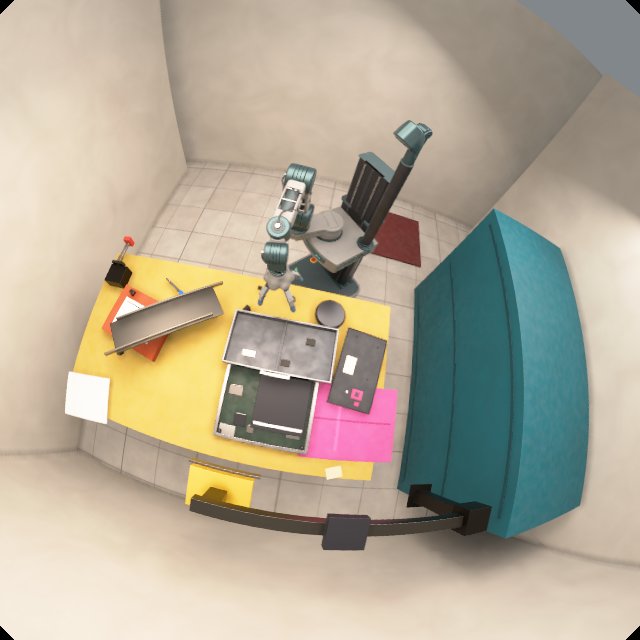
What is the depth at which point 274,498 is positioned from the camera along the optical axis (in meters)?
1.546

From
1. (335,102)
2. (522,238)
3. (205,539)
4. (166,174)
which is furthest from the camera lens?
(166,174)

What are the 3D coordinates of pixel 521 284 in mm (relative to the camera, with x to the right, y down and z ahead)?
(1019, -179, 1073)

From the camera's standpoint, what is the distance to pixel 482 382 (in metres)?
1.167

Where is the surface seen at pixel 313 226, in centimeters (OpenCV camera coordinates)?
(-3.0, -43.0, 117.5)

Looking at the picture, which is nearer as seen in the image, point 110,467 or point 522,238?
point 522,238

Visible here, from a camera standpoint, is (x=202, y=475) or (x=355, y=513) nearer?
(x=202, y=475)

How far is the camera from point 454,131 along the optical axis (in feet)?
5.688

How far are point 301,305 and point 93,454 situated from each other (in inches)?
79.88

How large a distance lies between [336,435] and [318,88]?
2474 mm

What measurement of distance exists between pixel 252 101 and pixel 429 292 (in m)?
2.289

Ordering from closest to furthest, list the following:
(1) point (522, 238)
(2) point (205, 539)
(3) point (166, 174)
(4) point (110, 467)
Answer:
(2) point (205, 539) < (1) point (522, 238) < (4) point (110, 467) < (3) point (166, 174)

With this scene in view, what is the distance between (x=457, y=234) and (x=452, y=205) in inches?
13.44

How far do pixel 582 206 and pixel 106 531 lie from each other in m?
3.325

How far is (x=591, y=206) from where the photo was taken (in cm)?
100.5

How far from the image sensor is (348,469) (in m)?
1.028

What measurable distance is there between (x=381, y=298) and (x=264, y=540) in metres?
1.979

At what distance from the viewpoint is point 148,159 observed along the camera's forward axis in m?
1.659

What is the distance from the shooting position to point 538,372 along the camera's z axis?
3.008 ft

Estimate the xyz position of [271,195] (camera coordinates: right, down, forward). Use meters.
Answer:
(-0.480, -1.233, 2.418)

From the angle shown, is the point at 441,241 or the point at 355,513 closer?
the point at 355,513

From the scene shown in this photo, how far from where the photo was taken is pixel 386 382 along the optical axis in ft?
6.444

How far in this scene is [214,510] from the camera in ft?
1.834
